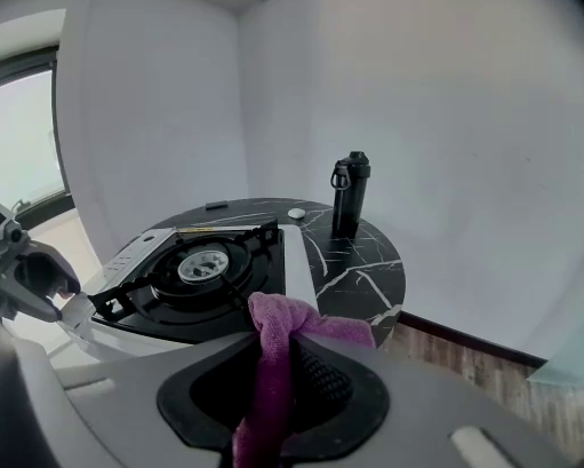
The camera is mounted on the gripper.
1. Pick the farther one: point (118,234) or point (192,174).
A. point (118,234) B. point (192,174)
B. point (192,174)
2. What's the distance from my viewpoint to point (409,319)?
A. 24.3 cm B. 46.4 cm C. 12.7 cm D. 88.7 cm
D. 88.7 cm
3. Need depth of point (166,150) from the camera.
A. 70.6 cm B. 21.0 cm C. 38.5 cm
A. 70.6 cm
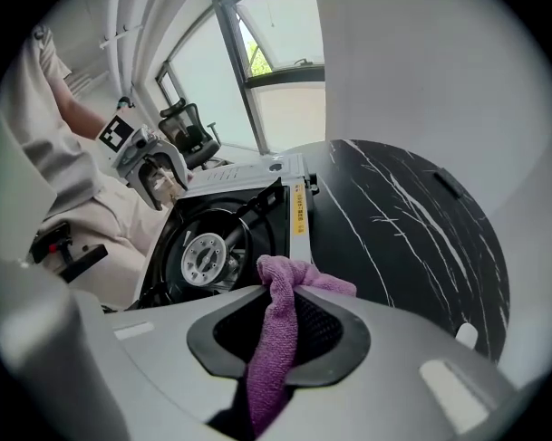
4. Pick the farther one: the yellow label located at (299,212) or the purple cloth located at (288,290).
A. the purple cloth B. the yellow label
B. the yellow label
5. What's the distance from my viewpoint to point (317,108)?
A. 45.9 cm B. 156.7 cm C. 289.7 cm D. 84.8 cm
D. 84.8 cm
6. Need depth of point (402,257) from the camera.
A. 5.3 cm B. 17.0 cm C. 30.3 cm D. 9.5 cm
B. 17.0 cm
